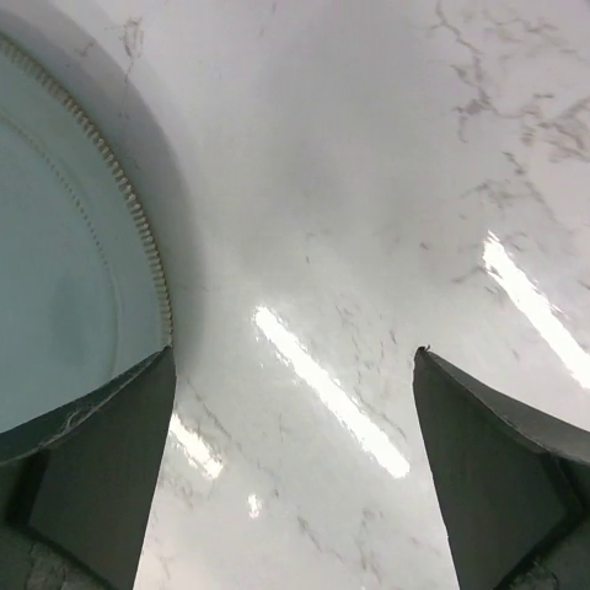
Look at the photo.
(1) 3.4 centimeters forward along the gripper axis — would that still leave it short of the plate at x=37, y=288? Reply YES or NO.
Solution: YES.
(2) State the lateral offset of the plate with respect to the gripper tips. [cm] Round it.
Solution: left by 11
